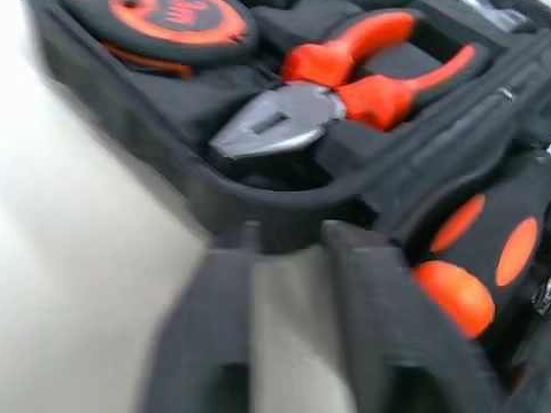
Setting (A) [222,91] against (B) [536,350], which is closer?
(B) [536,350]

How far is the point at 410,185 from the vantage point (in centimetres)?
12.9

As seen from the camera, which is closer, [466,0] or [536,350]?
[536,350]

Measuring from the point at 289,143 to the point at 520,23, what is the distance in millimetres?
180

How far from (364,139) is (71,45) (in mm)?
94

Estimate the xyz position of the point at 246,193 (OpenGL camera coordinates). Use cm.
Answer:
(-0.8, 0.3, -11.5)

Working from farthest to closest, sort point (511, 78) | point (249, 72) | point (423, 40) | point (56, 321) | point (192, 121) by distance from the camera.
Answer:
point (423, 40)
point (511, 78)
point (249, 72)
point (192, 121)
point (56, 321)

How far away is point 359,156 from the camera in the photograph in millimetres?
131

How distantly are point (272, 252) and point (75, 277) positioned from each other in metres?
0.05

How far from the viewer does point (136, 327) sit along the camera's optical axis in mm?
111

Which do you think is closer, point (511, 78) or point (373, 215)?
point (373, 215)

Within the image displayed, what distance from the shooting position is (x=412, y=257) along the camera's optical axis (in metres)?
0.13

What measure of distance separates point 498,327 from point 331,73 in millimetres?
96

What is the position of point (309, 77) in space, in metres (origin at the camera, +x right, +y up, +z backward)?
(0.011, 0.045, -0.159)

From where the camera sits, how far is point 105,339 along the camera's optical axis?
107 mm

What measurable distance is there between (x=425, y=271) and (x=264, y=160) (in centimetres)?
5.3

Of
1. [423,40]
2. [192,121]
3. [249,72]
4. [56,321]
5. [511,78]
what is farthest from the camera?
[423,40]

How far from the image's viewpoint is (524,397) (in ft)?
0.33

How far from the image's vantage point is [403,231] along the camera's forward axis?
0.400 ft

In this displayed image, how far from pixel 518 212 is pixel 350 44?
8.8 centimetres

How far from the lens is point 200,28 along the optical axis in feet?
0.51

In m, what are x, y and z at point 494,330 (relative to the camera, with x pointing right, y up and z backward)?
(0.057, -0.032, -0.119)

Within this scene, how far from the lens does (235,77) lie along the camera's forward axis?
152 mm
